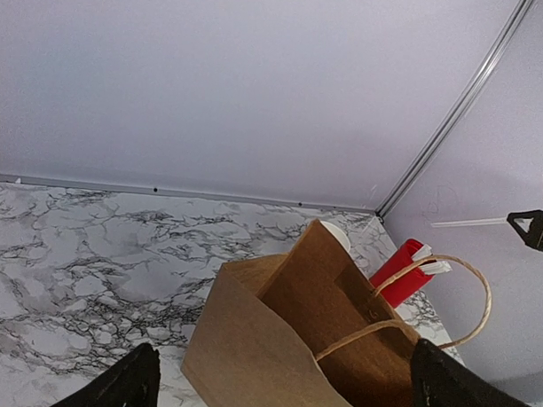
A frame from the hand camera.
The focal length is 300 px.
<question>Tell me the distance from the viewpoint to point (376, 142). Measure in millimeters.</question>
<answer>801 mm</answer>
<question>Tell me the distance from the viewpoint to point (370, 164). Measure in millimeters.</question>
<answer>861 mm</answer>
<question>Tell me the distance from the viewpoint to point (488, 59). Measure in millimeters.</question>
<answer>659 mm</answer>
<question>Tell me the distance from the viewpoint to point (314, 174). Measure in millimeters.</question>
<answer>821 mm</answer>
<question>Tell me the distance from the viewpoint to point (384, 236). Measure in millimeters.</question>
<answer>911 mm</answer>
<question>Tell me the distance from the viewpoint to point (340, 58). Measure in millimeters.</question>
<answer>590 mm</answer>
